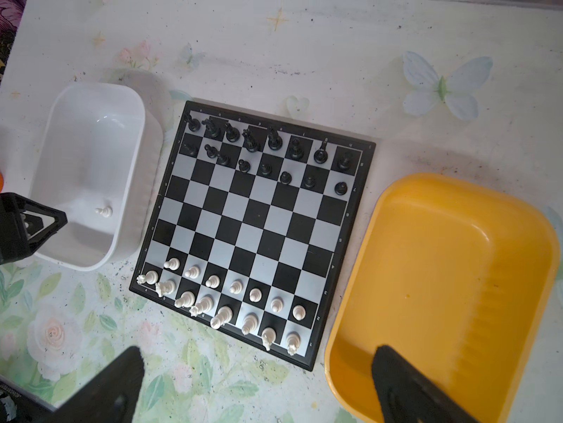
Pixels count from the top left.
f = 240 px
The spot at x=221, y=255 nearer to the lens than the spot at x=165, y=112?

yes

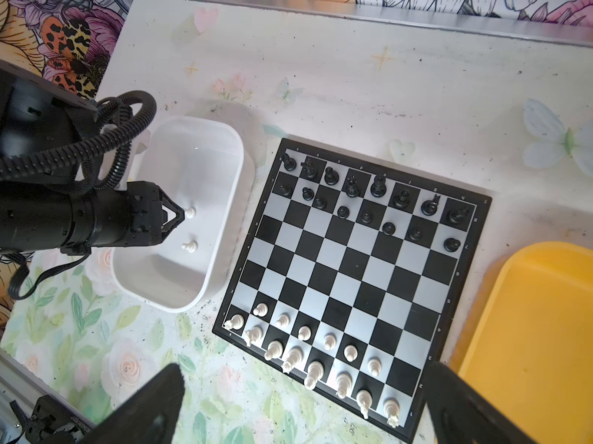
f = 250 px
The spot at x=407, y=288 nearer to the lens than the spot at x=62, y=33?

yes

